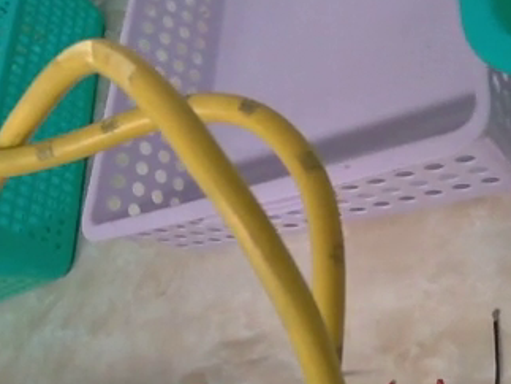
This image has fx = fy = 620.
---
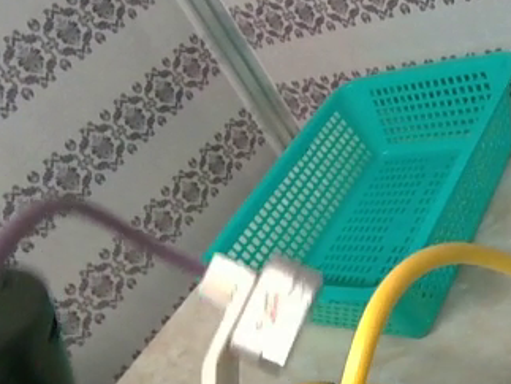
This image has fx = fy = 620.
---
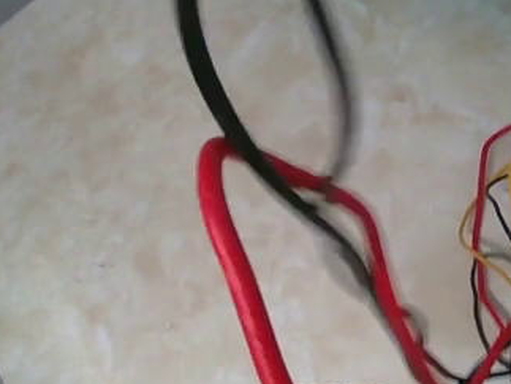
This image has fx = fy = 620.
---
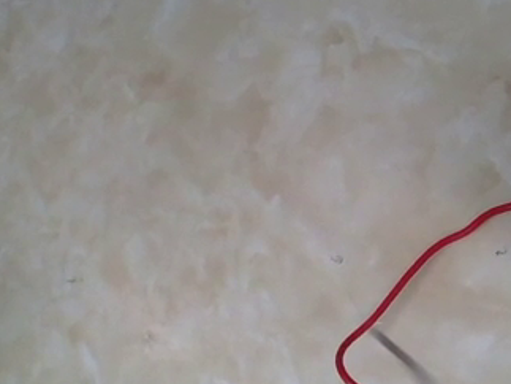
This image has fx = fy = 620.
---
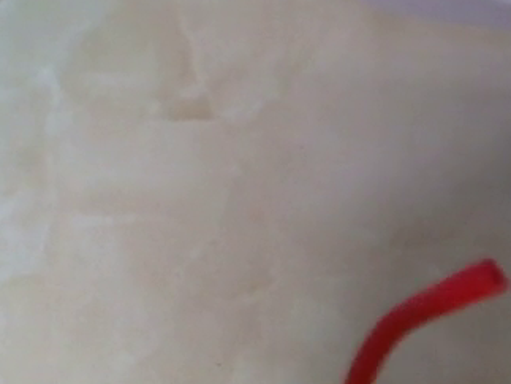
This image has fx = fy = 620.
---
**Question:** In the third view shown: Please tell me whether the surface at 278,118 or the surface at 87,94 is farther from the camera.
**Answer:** surface at 87,94

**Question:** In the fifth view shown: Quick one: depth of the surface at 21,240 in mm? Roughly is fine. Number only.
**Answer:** 134

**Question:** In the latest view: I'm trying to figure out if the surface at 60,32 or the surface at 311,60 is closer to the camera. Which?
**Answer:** surface at 311,60

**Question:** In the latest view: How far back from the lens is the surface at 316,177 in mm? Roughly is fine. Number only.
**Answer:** 113

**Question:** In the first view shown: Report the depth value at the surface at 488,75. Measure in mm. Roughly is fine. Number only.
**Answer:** 231

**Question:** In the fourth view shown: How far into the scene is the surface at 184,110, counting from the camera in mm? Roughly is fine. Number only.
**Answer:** 344

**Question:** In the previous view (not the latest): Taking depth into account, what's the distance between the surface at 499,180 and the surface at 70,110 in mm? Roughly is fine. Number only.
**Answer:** 269

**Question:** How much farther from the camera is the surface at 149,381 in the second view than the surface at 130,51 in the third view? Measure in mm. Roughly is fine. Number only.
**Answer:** 273

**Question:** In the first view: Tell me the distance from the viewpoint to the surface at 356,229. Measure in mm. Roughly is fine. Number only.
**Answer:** 351

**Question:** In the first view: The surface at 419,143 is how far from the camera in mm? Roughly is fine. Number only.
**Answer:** 242

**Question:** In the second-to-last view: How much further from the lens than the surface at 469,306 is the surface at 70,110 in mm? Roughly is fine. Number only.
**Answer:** 172

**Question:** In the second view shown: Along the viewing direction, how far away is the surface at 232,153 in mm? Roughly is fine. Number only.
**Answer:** 960

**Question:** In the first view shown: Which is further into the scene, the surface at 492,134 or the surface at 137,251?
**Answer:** surface at 137,251

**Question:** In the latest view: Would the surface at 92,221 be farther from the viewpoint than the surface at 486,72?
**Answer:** yes

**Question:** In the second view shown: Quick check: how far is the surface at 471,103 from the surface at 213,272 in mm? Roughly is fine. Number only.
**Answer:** 528

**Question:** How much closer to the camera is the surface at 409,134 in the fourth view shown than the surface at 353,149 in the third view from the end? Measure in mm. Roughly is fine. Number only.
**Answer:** 67

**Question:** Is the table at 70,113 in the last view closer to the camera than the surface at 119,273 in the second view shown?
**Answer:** yes

